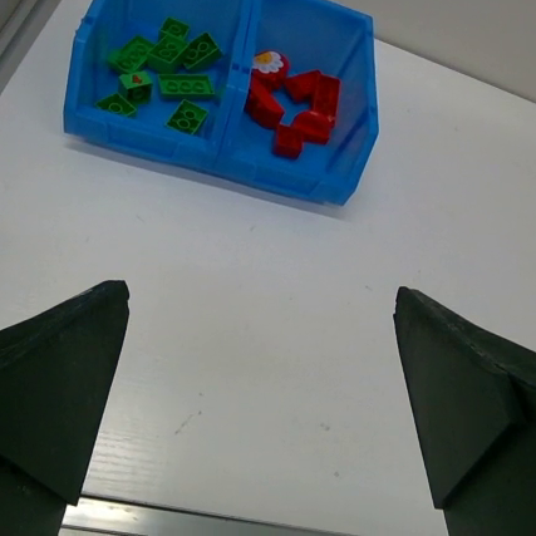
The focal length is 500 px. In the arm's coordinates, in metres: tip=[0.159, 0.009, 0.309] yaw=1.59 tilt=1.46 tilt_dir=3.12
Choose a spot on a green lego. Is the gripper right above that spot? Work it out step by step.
Green lego: pixel (118, 106)
Going straight down, the gripper lands at: (145, 453)
Error right in the picture ≈ -0.081 m
Error up in the picture ≈ 0.335 m
Picture right, in the arm's axes = (cos(yaw), sin(yaw)) = (cos(1.59), sin(1.59)) = (-0.019, 1.000)
Picture up, in the arm's axes = (-sin(yaw), cos(yaw)) = (-1.000, -0.019)
Move = error right · picture right + error up · picture up = -0.081 · (-0.019, 1.000) + 0.335 · (-1.000, -0.019) = (-0.333, -0.087) m
Target = tip + move = (0.159, 0.009) + (-0.333, -0.087) = (-0.174, -0.078) m
Length of the move = √((-0.333)² + (-0.087)²) = 0.344 m
Lined up (within 0.02 m)? 0.344 ≥ 0.02, so no
